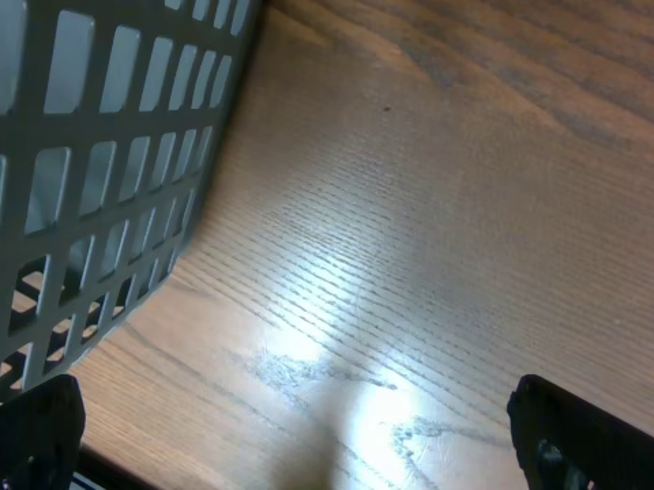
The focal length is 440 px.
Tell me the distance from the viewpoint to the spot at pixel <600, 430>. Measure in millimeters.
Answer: Roughly 72 millimeters.
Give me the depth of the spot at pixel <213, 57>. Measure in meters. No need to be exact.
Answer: Roughly 0.20 meters.
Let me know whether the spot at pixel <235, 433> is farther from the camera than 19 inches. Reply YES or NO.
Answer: NO.
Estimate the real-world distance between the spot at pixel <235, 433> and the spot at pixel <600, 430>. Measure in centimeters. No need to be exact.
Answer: Roughly 31 centimeters.
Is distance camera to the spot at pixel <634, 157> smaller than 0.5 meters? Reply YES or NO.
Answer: YES.
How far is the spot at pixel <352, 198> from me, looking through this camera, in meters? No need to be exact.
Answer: Roughly 0.27 meters.
